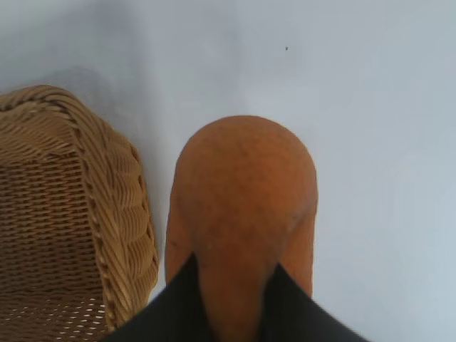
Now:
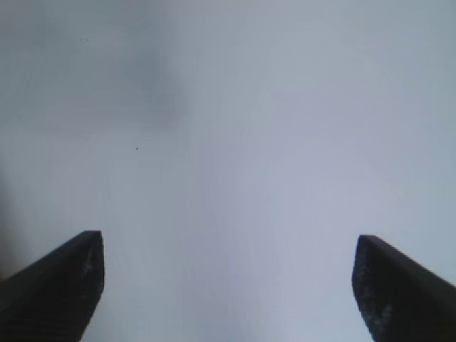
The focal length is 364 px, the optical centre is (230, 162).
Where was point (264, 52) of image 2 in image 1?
out of view
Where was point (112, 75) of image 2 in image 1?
out of view
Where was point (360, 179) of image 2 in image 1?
out of view
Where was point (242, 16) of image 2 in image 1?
out of view
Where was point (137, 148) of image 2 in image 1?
[285, 50]
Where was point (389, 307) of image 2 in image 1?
on the gripper
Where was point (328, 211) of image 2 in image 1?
out of view
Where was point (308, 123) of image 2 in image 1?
out of view
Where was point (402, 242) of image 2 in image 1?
out of view
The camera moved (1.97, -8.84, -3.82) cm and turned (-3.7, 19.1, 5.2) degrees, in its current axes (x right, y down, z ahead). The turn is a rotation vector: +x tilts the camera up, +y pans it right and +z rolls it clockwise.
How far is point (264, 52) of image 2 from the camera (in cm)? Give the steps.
Same point in image 1: out of view, so can't triangulate
Depth ≈ 30.1 cm
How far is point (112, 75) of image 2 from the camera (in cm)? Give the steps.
Same point in image 1: out of view, so can't triangulate
Depth ≈ 29.5 cm
